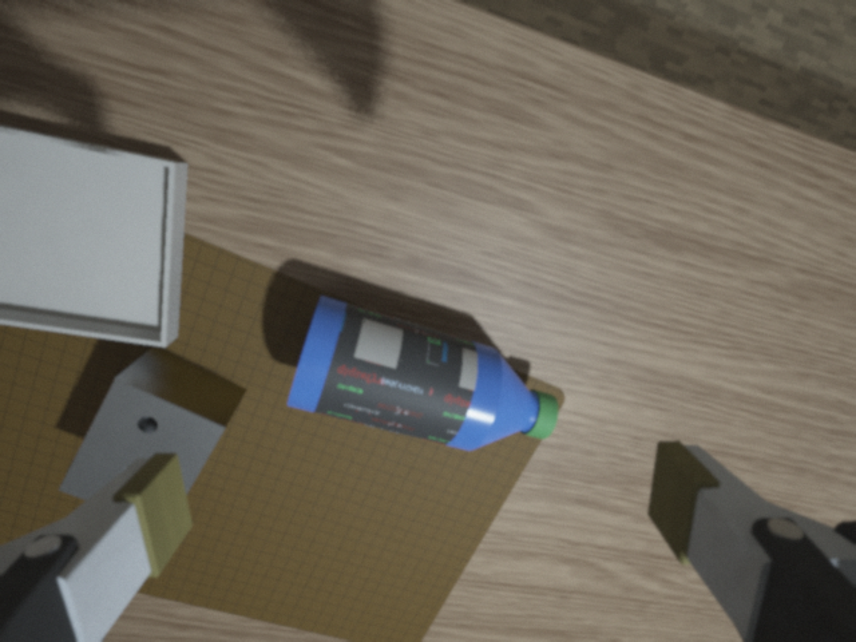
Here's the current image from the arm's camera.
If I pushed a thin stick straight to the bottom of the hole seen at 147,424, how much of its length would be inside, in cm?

1.2

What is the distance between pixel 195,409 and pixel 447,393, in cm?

14.2

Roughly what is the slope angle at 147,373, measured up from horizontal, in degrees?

90

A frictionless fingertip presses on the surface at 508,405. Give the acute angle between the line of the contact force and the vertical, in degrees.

39

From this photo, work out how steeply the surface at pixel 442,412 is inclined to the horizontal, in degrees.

1

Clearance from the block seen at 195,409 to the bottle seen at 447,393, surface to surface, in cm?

3.5

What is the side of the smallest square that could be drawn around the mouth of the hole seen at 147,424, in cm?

1.1

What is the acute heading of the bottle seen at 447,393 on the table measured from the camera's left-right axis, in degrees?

20

